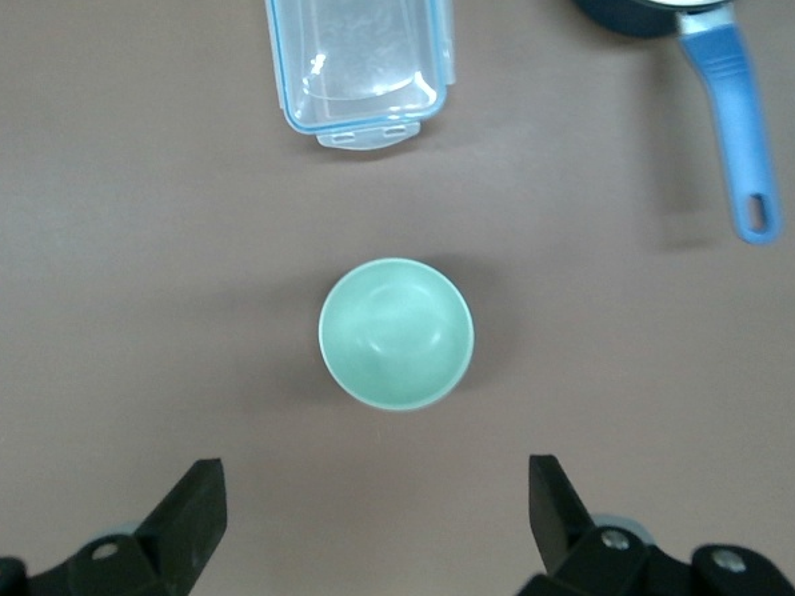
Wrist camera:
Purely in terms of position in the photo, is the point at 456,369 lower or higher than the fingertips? In the photo, the point at 456,369 appears higher than the fingertips.
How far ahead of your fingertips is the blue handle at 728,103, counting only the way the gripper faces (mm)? The blue handle at 728,103 is 210 mm ahead.
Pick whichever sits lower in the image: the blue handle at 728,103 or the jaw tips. The jaw tips are lower in the image.
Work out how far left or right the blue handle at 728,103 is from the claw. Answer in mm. It's 234 mm right.
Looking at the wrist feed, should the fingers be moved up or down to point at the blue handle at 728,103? Up, as the camera sees it.
